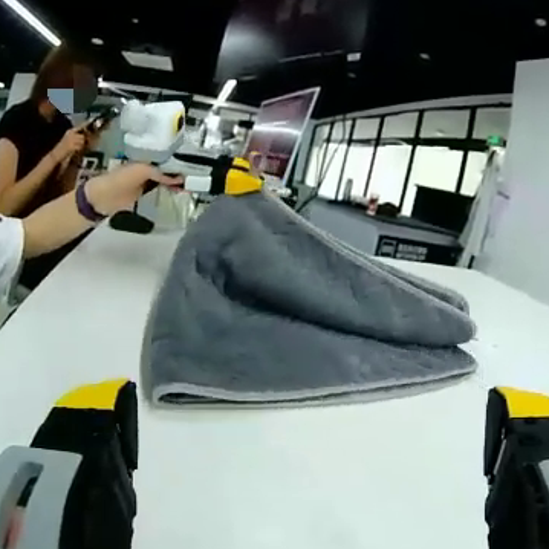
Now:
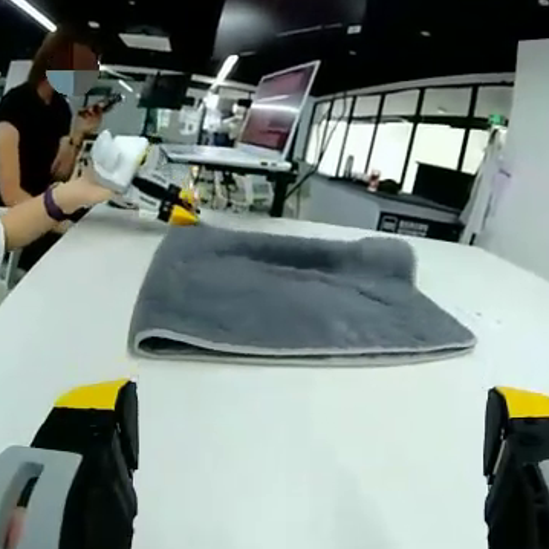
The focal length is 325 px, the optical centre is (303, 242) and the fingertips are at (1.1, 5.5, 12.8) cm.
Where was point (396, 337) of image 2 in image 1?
[405, 367]
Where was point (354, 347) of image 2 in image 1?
[368, 381]
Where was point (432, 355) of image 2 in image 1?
[437, 383]
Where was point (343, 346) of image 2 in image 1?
[358, 380]
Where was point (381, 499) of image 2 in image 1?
[385, 521]
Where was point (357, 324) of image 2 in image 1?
[368, 356]
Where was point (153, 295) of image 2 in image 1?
[166, 332]
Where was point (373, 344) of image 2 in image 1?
[386, 376]
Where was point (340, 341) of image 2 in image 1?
[355, 376]
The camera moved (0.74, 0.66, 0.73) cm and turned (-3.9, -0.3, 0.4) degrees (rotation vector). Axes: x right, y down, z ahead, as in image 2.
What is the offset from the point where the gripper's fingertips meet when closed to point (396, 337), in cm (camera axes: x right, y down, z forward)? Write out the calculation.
In image 1: (405, 367)
Lens distortion: too large to triangulate
Estimated depth ≈ 29.7 cm
Right of the camera ≈ 9.1 cm
Down from the camera ≈ 9.2 cm
From the fingertips = (right, down, depth) − fingertips = (9.1, 9.2, 29.7) − (1.1, 5.5, 12.8) = (8.0, 3.7, 16.9) cm
Between the fingers? no
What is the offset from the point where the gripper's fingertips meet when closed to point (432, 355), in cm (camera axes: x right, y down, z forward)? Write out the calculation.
In image 1: (437, 383)
Lens distortion: too large to triangulate
Estimated depth ≈ 29.1 cm
Right of the camera ≈ 12.8 cm
Down from the camera ≈ 11.3 cm
From the fingertips = (right, down, depth) − fingertips = (12.8, 11.3, 29.1) − (1.1, 5.5, 12.8) = (11.7, 5.8, 16.3) cm
Between the fingers? no
